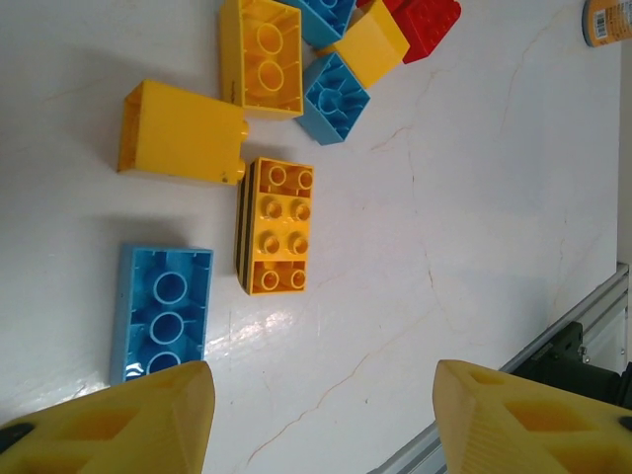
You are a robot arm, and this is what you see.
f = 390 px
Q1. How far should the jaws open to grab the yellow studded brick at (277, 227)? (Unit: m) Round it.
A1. 0.04 m

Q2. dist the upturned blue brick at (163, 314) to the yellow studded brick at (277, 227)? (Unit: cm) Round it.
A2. 6 cm

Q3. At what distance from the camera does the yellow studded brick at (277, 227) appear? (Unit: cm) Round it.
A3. 18 cm

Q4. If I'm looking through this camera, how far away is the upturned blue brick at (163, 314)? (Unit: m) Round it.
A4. 0.15 m

